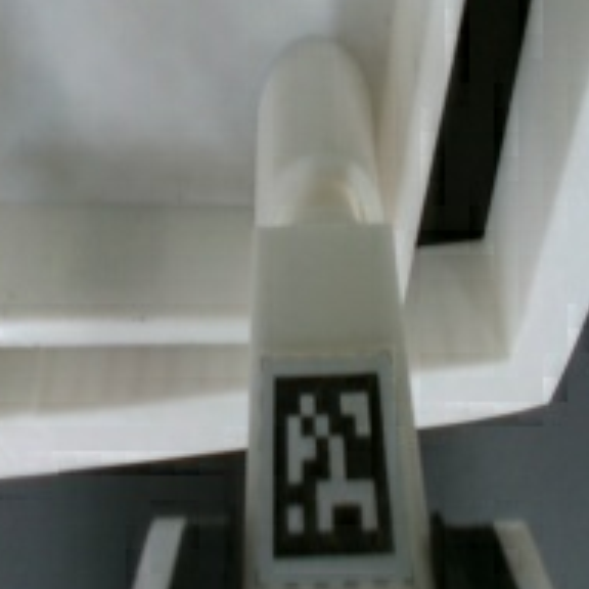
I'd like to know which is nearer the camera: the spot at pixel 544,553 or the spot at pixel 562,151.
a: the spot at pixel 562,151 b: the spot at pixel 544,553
a: the spot at pixel 562,151

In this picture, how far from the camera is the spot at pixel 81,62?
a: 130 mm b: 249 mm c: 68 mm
a: 130 mm

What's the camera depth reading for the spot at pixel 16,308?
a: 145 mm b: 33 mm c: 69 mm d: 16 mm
a: 145 mm

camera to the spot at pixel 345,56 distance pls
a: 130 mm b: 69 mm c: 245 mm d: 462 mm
a: 130 mm

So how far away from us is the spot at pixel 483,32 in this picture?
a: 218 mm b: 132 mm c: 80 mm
b: 132 mm

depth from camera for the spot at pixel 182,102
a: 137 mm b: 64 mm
a: 137 mm

